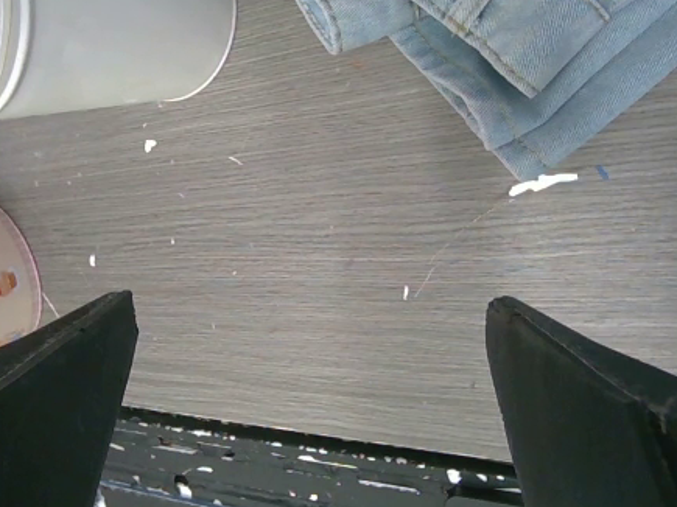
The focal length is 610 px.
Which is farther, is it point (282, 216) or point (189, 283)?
point (189, 283)

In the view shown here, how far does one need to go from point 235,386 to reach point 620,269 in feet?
0.805

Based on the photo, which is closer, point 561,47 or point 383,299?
point 561,47

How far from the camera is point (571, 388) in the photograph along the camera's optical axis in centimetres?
10.1

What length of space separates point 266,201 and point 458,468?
187mm

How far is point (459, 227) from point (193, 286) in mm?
182

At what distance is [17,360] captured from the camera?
0.318 ft

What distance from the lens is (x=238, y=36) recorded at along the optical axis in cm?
33.0

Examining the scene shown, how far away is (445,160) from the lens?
0.301 m

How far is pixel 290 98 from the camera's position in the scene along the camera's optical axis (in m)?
0.328

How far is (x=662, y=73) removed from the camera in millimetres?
238

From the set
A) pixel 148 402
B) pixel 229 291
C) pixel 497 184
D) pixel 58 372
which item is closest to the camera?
pixel 58 372

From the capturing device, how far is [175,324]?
414 mm

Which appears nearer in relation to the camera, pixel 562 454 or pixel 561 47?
pixel 562 454

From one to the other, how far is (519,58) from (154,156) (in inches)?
9.20

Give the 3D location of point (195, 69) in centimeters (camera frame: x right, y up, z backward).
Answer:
(-7.8, 10.0, -32.6)

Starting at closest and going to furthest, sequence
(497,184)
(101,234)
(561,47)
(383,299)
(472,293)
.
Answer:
(561,47), (497,184), (472,293), (383,299), (101,234)

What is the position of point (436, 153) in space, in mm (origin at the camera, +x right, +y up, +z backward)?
(48, 50, -302)

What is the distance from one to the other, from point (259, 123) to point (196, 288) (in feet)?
0.394

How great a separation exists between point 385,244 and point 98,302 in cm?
21.1

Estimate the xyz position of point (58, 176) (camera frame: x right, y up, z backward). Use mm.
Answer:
(-199, 55, -423)

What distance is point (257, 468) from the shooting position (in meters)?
0.417

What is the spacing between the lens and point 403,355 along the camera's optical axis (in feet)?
1.126
